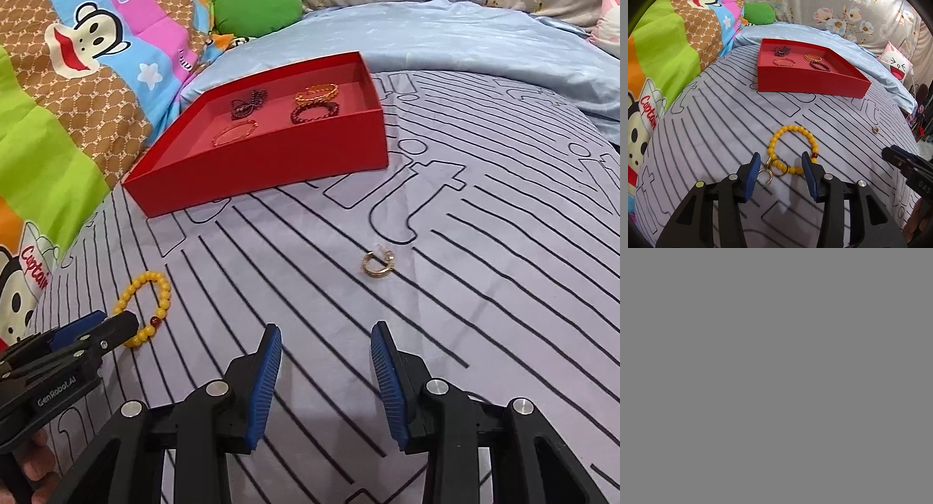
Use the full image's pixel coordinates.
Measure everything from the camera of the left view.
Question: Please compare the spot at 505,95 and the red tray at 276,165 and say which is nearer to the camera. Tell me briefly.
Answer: That would be the red tray at 276,165.

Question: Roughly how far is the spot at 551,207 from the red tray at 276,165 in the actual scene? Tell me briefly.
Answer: It comes to 206 millimeters.

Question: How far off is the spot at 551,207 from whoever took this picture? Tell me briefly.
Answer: 151 millimeters from the camera.

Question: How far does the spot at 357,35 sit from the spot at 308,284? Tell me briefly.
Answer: ~567 millimeters

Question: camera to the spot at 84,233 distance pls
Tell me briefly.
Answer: About 306 millimeters.

